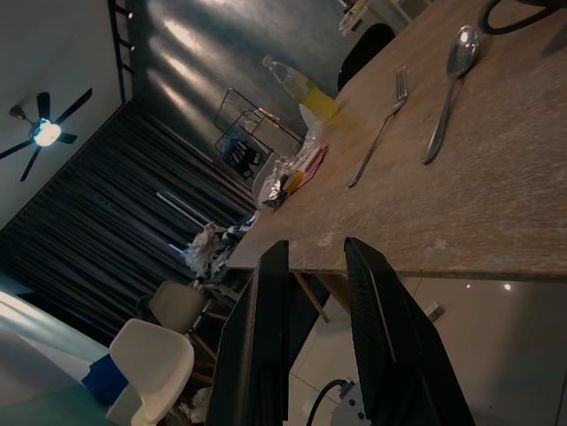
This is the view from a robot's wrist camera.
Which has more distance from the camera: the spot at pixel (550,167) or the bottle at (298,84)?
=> The bottle at (298,84)
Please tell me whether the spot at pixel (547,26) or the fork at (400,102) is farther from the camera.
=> The fork at (400,102)
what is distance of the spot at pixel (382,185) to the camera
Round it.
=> Approximately 0.38 meters
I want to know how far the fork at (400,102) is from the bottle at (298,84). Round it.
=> Approximately 0.42 meters
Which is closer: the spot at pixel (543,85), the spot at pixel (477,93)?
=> The spot at pixel (543,85)
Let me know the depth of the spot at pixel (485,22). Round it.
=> Approximately 0.30 meters
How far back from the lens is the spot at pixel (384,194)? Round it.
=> Approximately 0.36 meters
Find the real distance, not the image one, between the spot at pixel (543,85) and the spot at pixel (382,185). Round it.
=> Approximately 0.17 meters
